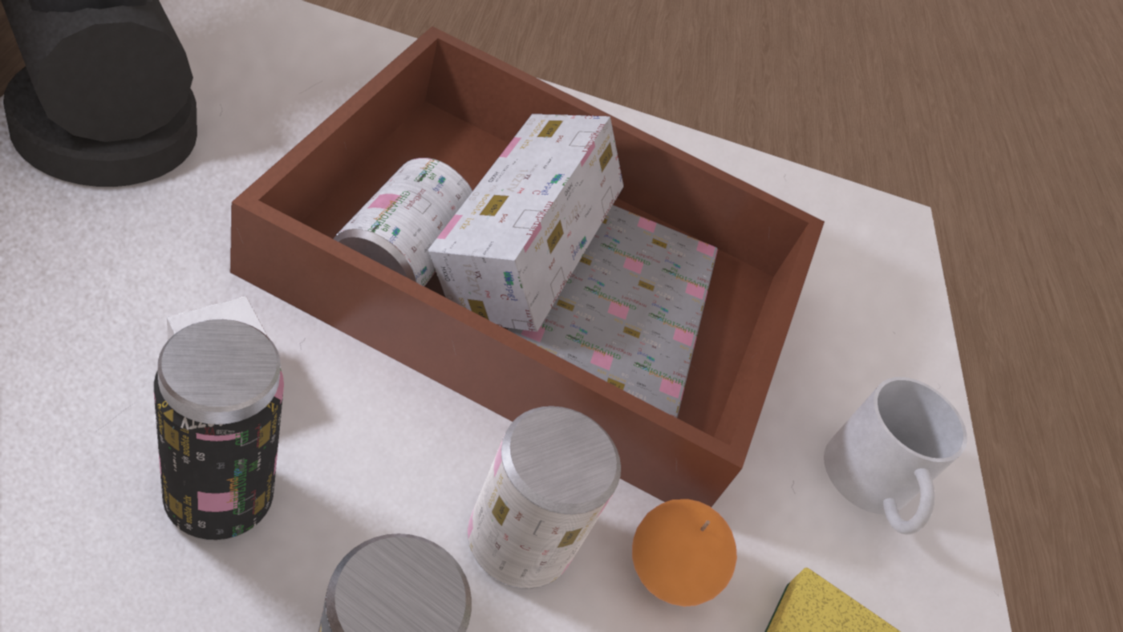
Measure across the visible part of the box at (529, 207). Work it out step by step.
True span ≈ 10.1 cm
Endpoints: (481, 179), (589, 243)
Span in the image = √((589 - 481)² + (243 - 179)²) = 126 px
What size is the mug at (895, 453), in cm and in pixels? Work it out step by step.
True span ≈ 10.9 cm
Endpoints: (861, 508), (935, 390)
Span in the image = √((935 - 861)² + (508 - 390)²) = 139 px
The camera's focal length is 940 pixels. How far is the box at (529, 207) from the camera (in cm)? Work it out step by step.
Depth = focal length × true span / span in the image = 940 × 10.1 / 126 = 75.3 cm
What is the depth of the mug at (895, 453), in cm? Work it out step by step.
Depth = focal length × true span / span in the image = 940 × 10.9 / 139 = 73.7 cm
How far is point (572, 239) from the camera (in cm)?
74.9
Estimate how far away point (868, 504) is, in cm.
73.0
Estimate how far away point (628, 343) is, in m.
0.75
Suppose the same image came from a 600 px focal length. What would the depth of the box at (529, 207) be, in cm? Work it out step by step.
Depth = focal length × true span / span in the image = 600 × 10.1 / 126 = 48.1 cm
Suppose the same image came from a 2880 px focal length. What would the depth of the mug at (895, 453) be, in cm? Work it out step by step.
Depth = focal length × true span / span in the image = 2880 × 10.9 / 139 = 225.8 cm
